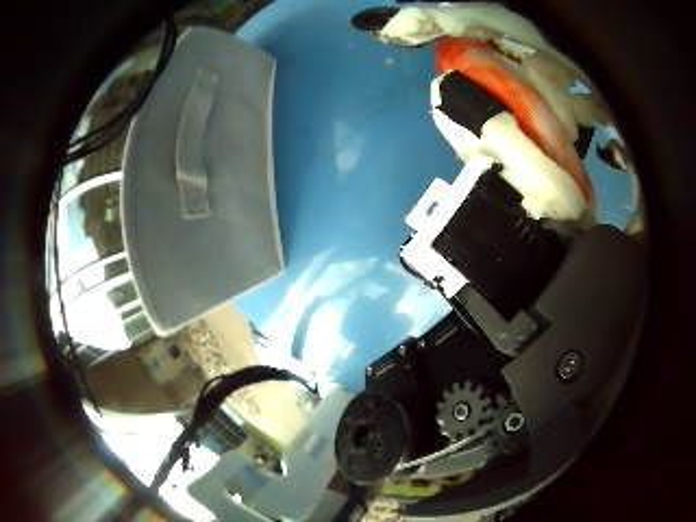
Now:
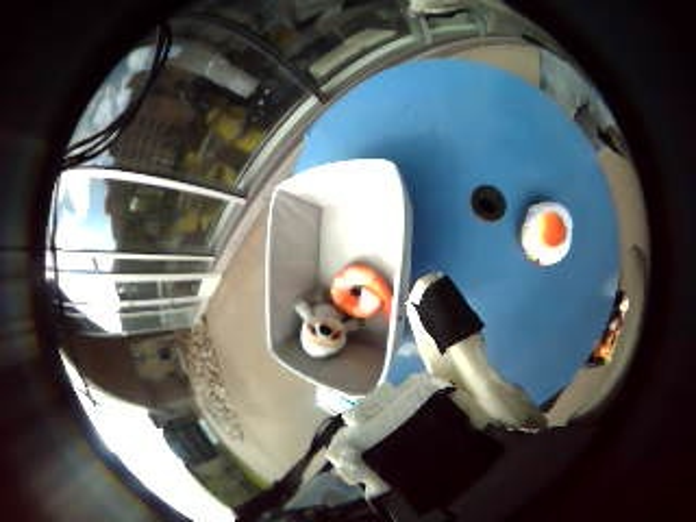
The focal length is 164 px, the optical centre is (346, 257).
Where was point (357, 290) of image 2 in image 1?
hidden
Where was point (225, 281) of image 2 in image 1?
hidden
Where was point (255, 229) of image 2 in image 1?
hidden
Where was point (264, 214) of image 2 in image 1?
hidden
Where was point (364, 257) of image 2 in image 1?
hidden
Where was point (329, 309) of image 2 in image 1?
hidden
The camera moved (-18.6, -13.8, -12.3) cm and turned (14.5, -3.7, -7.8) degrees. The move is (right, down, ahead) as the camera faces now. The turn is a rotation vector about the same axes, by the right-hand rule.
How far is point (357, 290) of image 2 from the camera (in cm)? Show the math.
Match in image 1: hidden, so can't triangulate
Depth: about 35.4 cm
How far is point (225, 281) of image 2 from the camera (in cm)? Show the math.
Match in image 1: hidden, so can't triangulate
Depth: about 225.8 cm
